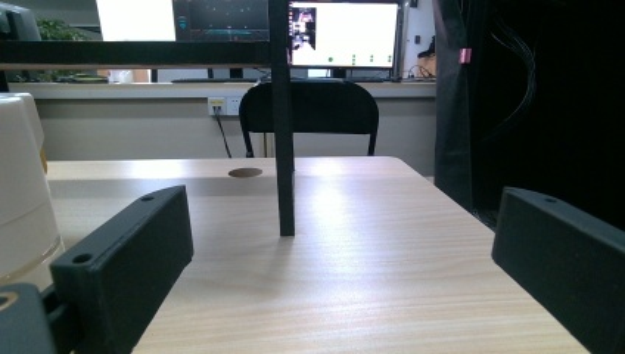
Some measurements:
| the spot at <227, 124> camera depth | 1.50 m |
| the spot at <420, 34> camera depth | 3.78 m |
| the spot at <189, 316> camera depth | 0.20 m |
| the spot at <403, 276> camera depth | 0.24 m |
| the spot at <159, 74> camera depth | 2.16 m |
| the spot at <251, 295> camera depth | 0.22 m |
